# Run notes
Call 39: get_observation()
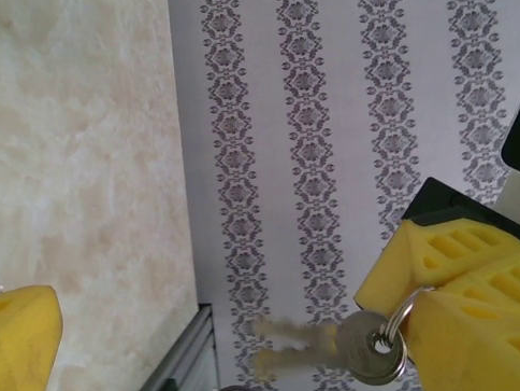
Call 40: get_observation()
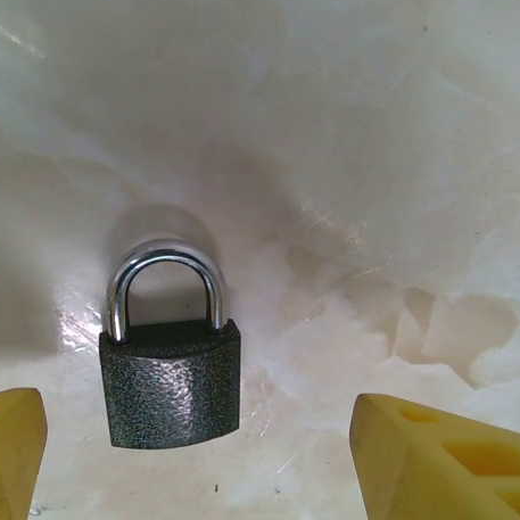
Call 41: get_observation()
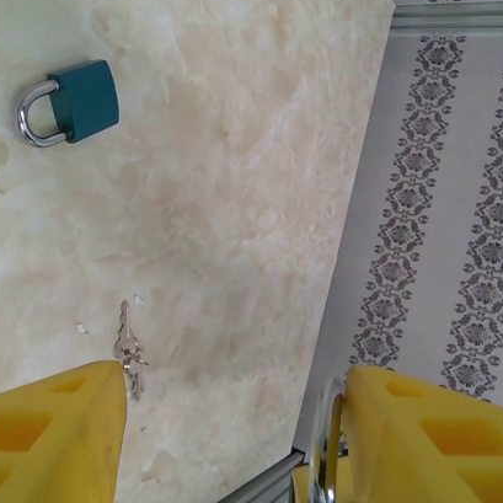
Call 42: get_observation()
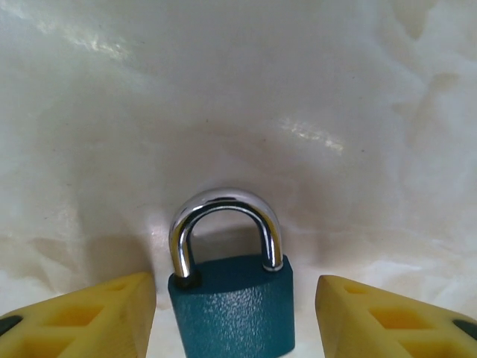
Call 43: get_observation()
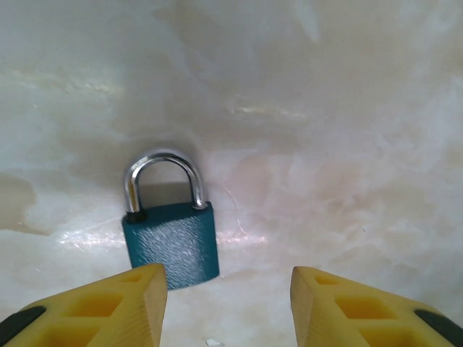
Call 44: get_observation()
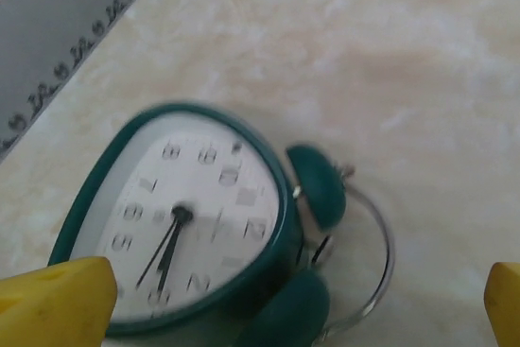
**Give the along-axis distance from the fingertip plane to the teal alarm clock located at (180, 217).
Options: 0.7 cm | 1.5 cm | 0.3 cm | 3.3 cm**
3.3 cm

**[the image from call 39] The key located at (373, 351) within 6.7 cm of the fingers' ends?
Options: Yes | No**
Yes

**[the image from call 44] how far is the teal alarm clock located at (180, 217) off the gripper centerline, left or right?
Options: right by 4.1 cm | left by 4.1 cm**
left by 4.1 cm

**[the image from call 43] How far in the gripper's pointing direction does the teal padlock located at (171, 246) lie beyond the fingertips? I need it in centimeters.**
2.2 cm

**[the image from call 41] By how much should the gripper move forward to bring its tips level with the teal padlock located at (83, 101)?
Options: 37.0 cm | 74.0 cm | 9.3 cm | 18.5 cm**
18.5 cm

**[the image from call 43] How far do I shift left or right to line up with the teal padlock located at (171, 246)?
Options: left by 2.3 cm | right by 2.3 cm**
left by 2.3 cm

